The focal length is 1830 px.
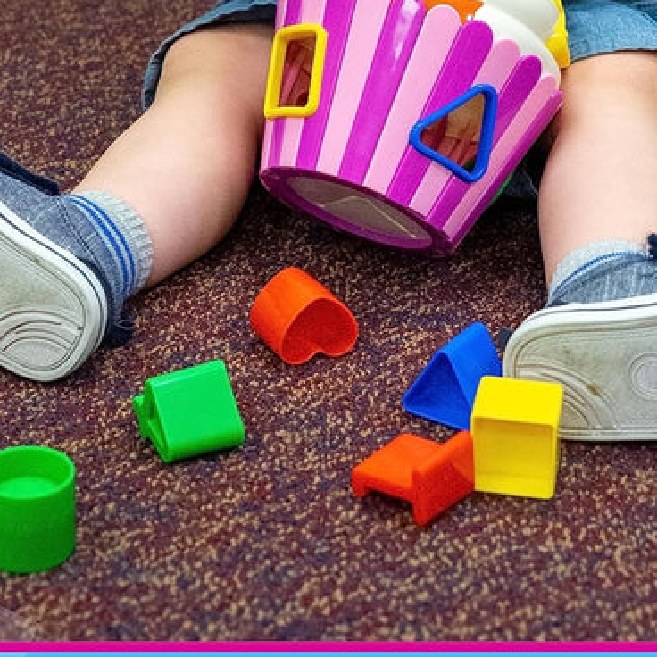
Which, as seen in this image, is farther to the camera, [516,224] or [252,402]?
[516,224]

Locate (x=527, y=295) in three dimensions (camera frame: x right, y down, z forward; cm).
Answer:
(9, -2, 88)

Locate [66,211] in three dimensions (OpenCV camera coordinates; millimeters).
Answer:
(-116, -52, 810)

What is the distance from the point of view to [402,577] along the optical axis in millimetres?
673

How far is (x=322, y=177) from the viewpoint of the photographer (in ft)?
2.69

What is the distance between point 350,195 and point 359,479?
0.17m

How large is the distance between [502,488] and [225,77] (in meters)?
0.29

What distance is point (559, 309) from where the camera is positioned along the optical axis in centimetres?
75

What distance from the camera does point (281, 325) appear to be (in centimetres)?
80

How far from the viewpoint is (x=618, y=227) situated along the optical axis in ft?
2.66

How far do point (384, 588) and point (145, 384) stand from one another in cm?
17

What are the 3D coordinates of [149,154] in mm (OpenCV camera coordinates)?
(-86, -84, 875)

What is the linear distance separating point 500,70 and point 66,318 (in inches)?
8.8

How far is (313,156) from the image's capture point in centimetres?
81

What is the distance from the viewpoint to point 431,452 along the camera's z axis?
2.36 feet

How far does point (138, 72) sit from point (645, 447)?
499 millimetres

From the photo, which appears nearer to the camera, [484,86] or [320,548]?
[320,548]

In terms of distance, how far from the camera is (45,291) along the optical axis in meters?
0.78

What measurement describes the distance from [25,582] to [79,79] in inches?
20.5

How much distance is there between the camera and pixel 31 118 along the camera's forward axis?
107 centimetres
